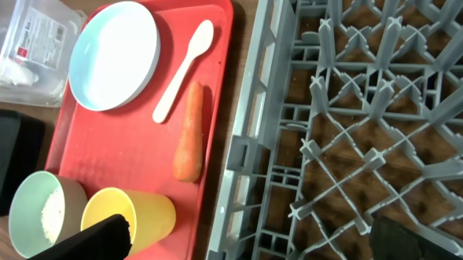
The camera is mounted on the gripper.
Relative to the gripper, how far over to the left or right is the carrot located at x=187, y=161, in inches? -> Left 2.9 inches.
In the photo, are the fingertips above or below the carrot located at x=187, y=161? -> Below.
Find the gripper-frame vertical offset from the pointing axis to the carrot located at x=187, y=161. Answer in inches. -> Down 3.3 inches.
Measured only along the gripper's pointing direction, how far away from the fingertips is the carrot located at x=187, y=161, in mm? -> Approx. 188 millimetres.
